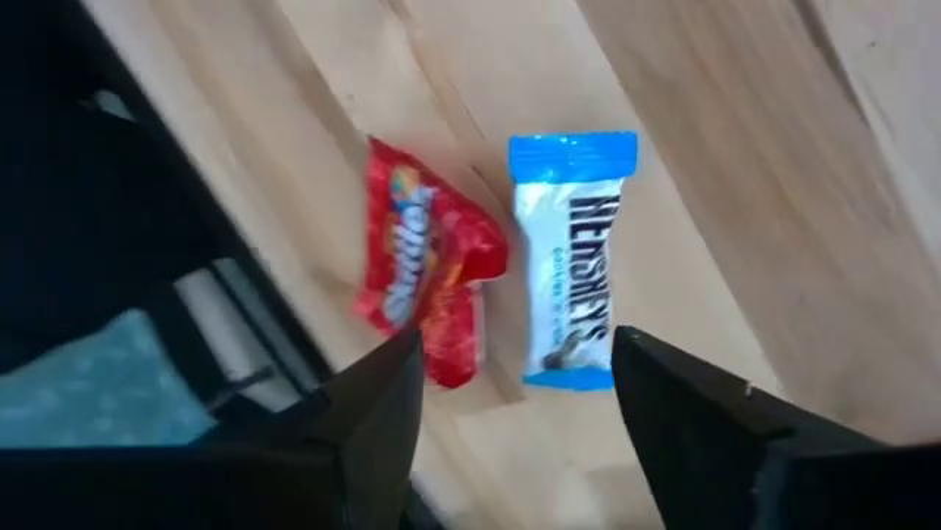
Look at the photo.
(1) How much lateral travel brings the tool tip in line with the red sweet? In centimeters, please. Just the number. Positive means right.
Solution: -2.6
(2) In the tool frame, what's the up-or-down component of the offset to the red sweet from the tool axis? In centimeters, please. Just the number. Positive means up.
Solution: 0.6
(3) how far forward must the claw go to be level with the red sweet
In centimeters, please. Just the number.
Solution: 5.9
